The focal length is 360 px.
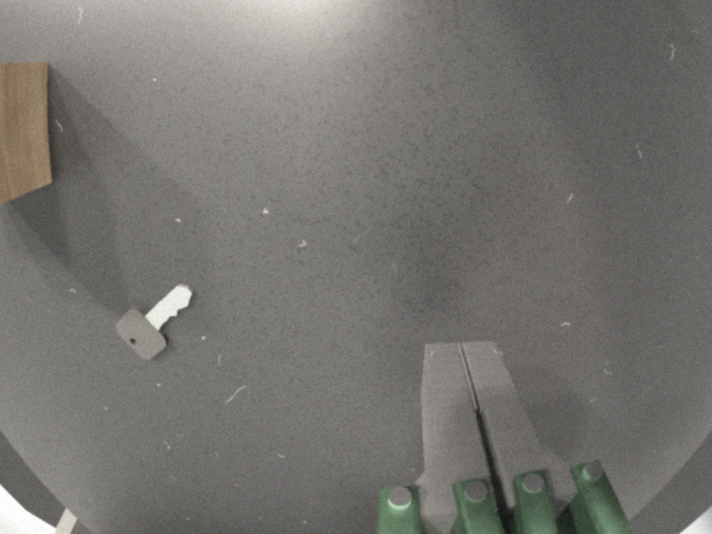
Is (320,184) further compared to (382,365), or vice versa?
(382,365)

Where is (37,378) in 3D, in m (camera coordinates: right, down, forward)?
(-0.219, 0.076, 0.170)

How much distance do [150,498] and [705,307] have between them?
40.8cm

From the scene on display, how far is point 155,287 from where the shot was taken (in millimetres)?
132

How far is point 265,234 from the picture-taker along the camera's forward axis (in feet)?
0.395

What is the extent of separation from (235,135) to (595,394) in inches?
7.92

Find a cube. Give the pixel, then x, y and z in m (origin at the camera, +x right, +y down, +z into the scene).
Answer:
(5, 148), at (-0.130, -0.043, 0.083)

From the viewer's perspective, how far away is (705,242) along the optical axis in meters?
0.111

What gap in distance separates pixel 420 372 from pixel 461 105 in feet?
0.341

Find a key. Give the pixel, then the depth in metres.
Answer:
(151, 323), 0.137 metres

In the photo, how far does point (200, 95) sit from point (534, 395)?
186mm

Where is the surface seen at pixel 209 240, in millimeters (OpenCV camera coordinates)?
(-53, -9, 122)

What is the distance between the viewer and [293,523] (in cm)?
21.7

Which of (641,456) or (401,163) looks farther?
(641,456)

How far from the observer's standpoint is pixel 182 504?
0.220m

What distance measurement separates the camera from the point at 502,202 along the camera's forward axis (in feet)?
0.367

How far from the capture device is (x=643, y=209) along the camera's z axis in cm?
10.8

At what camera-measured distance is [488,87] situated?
96 millimetres
